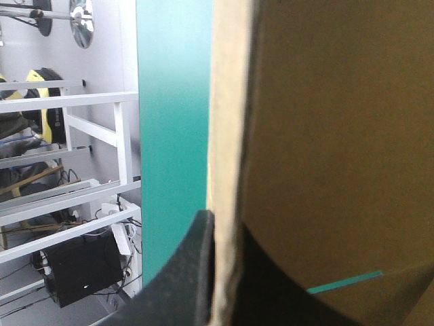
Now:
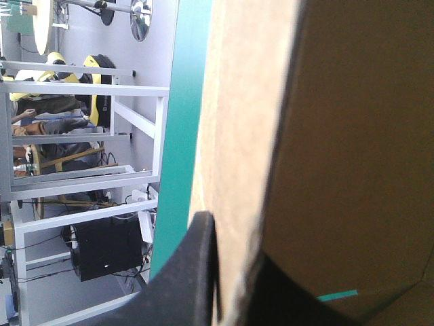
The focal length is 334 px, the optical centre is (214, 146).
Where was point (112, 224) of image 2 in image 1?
[85, 242]
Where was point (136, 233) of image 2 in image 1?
[112, 248]
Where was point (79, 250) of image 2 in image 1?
[53, 275]
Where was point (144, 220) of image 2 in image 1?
[119, 232]
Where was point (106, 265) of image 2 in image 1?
[85, 286]
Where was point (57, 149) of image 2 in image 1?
[11, 174]
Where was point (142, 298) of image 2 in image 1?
on the gripper
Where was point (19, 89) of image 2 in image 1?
out of view
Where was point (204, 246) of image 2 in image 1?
on the gripper
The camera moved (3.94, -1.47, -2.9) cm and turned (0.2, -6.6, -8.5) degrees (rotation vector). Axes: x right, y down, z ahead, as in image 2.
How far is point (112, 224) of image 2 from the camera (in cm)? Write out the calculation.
Same point in image 1: (85, 242)
Lens distortion: small
Without the rotation = (85, 242) rotated by (-0.2, 6.6, 8.5) degrees = (115, 223)
Parallax in x = 115 - 112 = 3 px, too small to triangulate
Estimated depth ~ 298.5 cm
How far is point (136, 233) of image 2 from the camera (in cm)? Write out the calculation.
Same point in image 1: (112, 248)
Lens distortion: small
Without the rotation = (112, 248) rotated by (-0.2, 6.6, 8.5) degrees = (139, 233)
Parallax in x = 139 - 136 = 3 px, too small to triangulate
Estimated depth ~ 311.7 cm
